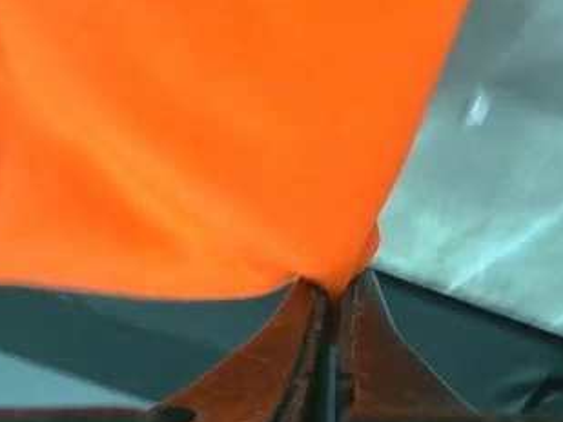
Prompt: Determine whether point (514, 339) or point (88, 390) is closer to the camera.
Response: Point (514, 339)

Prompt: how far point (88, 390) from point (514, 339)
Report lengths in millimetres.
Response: 198 millimeters

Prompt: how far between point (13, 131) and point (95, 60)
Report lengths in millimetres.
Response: 28 millimeters

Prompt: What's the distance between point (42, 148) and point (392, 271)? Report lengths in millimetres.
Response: 130 millimeters

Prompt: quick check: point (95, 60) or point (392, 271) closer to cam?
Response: Point (95, 60)

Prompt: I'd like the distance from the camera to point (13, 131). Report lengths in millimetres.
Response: 191 millimeters

